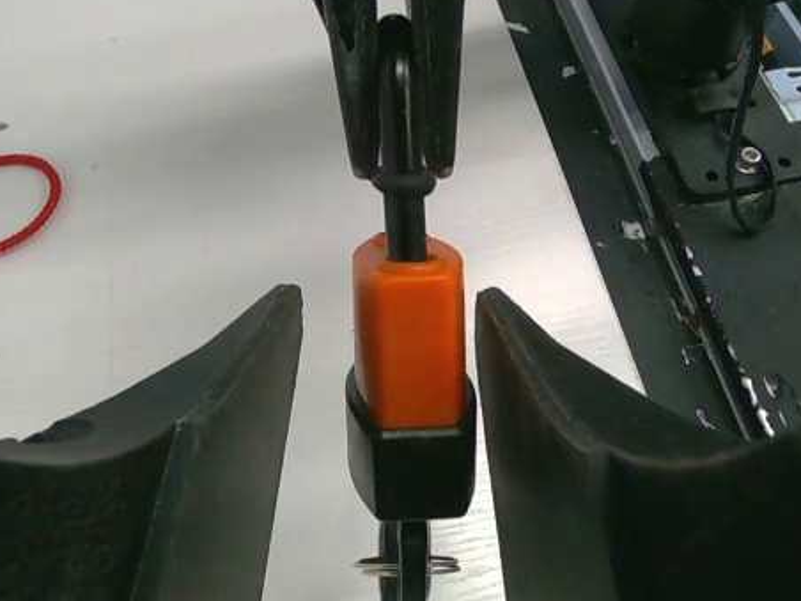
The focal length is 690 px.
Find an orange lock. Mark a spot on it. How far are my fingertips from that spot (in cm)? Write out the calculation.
Where the fingertips would meet: at (383, 300), depth ≈ 14.9 cm
Orange lock: at (410, 373), depth ≈ 11.1 cm
Forward = object depth - fingertip depth = 11.1 - 14.9 = -3.8 cm
Right of the fingertips ≈ 0.5 cm
Down from the fingertips ≈ 0.7 cm
Total distance = √(forward² + right² + down²) = √((-3.8)² + 0.5² + 0.7²) = 3.9 cm
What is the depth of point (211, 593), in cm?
8.3
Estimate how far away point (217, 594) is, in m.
0.086
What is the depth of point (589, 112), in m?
0.409
